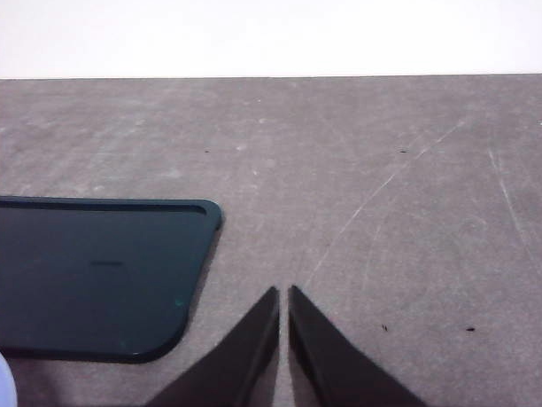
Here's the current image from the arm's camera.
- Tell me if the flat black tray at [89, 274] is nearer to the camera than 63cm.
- yes
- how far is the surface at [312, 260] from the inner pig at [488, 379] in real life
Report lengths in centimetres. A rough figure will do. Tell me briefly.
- I'd need a view that shows the inner pig, and this one doesn't.
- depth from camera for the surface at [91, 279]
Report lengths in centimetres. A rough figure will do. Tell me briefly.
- The surface at [91, 279] appears at a camera distance of 29cm.
